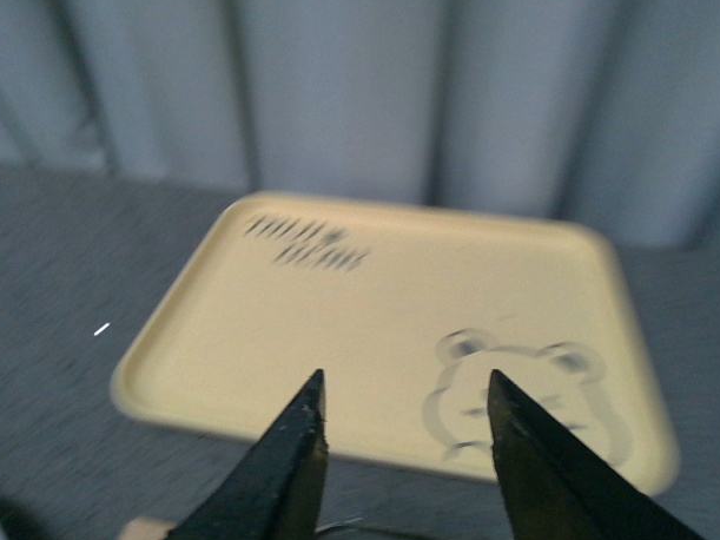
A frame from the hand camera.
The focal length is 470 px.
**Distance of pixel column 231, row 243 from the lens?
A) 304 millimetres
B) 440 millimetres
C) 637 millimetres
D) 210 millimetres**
B

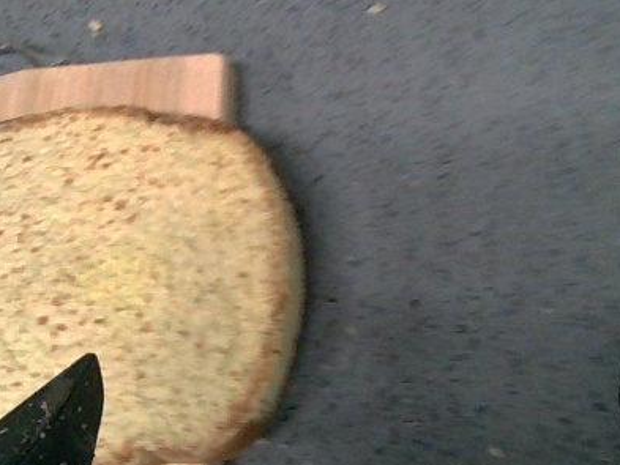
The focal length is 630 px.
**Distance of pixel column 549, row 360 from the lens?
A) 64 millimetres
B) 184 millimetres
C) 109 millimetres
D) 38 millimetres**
B

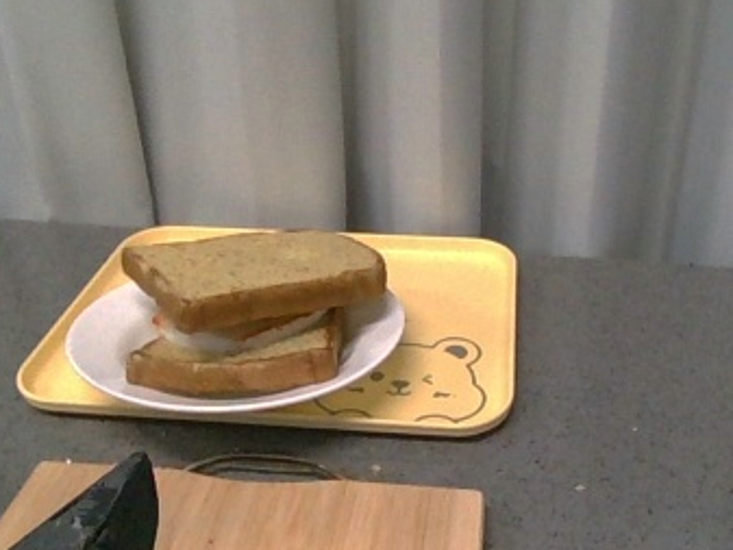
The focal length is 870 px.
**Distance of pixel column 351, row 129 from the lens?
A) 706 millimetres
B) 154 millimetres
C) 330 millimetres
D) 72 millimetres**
A

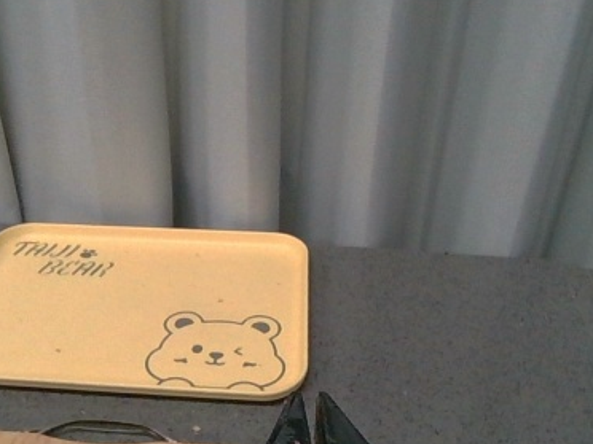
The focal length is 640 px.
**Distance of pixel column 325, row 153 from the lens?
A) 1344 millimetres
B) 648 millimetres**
B

